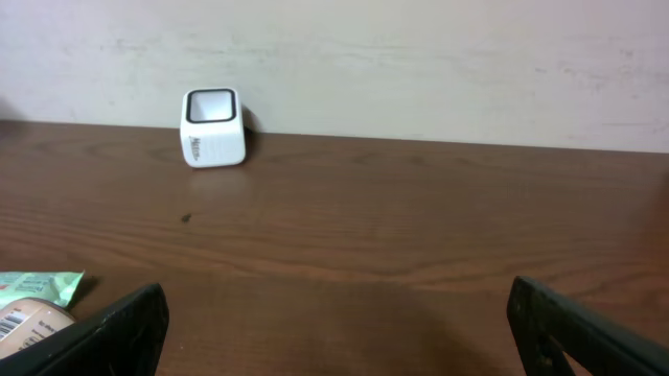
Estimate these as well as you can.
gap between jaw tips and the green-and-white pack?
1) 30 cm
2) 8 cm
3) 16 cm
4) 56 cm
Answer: 1
